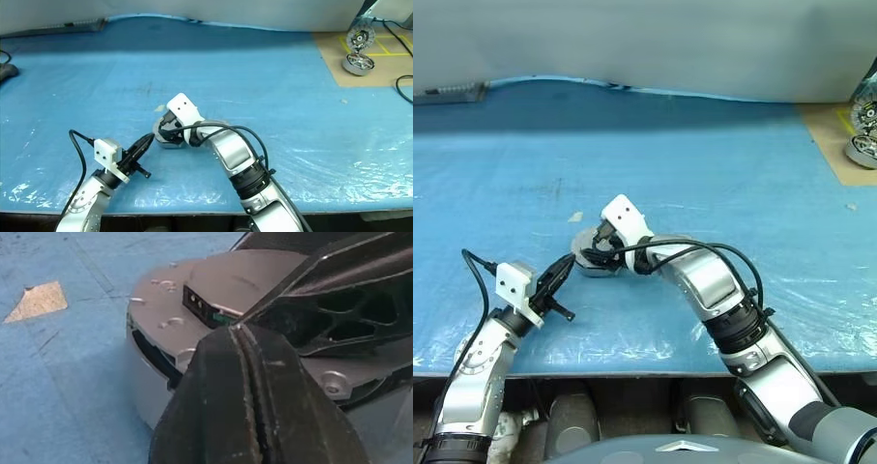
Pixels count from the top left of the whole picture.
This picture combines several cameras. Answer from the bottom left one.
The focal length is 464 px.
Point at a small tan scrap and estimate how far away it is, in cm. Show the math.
Position in the image: (38, 299)
Edges: (14, 307), (64, 293)
Apparent span = √((64 - 14)² + (307 - 293)²) = 52 px
True span ≈ 2.3 cm
Distance = focal length · true span / apparent span = 464 · 2.3 / 52 = 20.5 cm
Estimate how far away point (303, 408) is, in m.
0.07
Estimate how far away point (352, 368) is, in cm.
11.2
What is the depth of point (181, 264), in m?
0.16
